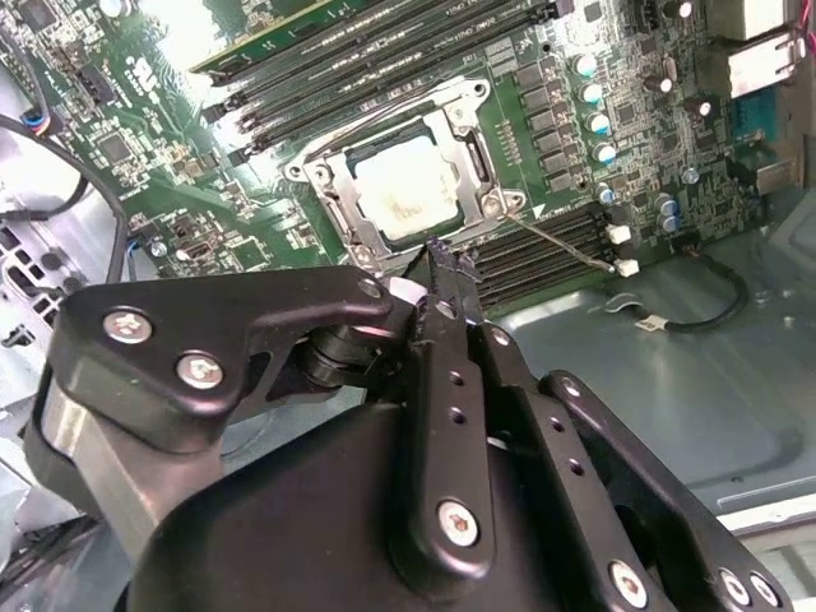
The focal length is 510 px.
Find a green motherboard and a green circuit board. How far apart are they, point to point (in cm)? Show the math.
Green motherboard: at (191, 101), depth ~ 22.8 cm
Green circuit board: at (225, 217), depth ~ 25.7 cm
Offset across the image ~ 4.8 cm
Depth offset = 25.7 - 22.8 = 2.9 cm
Straight-line distance = sqrt(offset across the image**2 + depth offset**2) = sqrt(4.8**2 + 2.9**2) = 5.6 cm
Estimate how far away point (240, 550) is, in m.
0.054
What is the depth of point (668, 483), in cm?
9.5
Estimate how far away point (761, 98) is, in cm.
21.5
